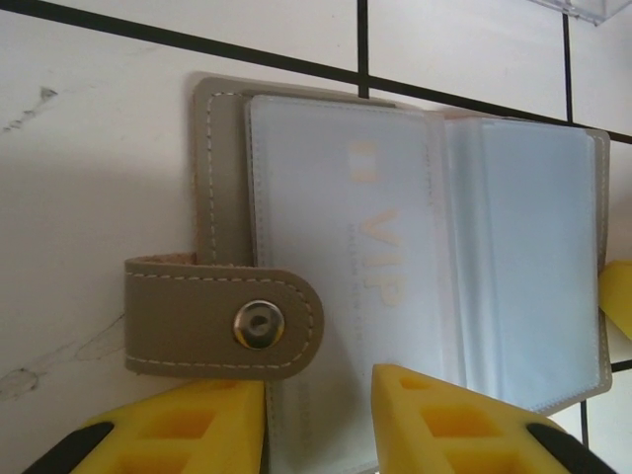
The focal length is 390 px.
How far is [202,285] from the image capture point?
0.243 ft

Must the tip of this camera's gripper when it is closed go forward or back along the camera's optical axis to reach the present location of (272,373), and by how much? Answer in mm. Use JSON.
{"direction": "back", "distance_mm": 20}

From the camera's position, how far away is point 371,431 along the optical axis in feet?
0.331

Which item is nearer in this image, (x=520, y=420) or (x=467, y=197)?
(x=520, y=420)

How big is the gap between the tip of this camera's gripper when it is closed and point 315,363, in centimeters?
0.4

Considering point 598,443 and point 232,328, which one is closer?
point 232,328

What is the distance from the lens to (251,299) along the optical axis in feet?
0.243

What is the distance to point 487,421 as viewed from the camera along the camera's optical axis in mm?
66

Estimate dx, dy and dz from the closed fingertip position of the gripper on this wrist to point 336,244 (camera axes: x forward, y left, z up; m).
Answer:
(0.006, -0.004, 0.033)

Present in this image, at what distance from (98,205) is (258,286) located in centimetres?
4.2

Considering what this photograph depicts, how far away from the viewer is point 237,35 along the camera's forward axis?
10.1cm

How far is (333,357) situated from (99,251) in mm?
60

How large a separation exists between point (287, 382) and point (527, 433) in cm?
5.1

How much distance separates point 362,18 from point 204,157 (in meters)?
0.067

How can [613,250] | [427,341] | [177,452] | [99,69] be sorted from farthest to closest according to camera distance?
[613,250]
[427,341]
[99,69]
[177,452]

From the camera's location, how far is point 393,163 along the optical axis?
110 millimetres

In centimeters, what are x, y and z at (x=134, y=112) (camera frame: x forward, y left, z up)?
(8.9, 4.1, 2.9)

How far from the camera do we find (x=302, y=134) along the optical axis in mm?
100

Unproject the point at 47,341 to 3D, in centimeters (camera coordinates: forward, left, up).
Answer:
(8.0, 5.5, -2.1)

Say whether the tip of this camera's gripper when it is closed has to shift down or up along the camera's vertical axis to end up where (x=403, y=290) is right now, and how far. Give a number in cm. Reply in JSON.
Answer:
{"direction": "up", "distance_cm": 2.0}

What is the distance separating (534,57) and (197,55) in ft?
0.426

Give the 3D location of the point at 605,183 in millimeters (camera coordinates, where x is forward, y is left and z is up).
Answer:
(163, -123, 24)

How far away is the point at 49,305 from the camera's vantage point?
80mm

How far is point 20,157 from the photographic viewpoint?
80mm

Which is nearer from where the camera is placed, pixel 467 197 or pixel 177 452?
pixel 177 452

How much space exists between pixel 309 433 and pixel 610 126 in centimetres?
18.0

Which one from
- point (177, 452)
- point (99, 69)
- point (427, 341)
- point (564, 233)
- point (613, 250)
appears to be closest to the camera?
point (177, 452)
